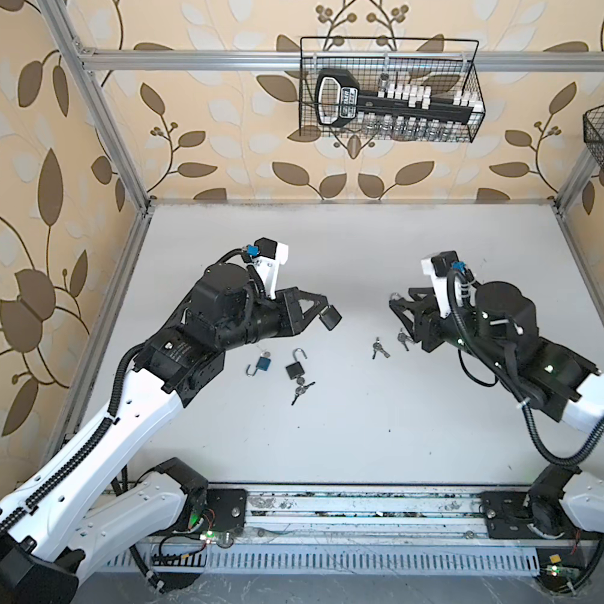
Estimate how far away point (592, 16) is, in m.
0.876
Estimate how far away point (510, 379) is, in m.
0.541
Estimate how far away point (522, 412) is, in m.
0.533
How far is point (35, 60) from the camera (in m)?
0.835
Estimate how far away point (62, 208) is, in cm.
91.7
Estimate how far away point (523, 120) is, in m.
1.061
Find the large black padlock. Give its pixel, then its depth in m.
(294, 370), 0.916 m
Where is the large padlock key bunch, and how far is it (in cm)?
(301, 387), 89.2 cm
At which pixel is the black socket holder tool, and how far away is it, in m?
(339, 99), 0.857 m
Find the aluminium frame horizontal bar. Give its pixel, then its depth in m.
(91, 60), 0.929 m
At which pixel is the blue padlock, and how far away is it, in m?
(263, 363), 0.929 m
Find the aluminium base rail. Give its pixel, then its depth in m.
(251, 531), 0.736 m
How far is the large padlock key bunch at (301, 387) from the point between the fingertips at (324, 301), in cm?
27.6
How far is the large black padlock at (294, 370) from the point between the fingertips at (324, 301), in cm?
27.8
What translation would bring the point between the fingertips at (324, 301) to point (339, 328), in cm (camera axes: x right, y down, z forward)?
2.4, 4.3, -0.2
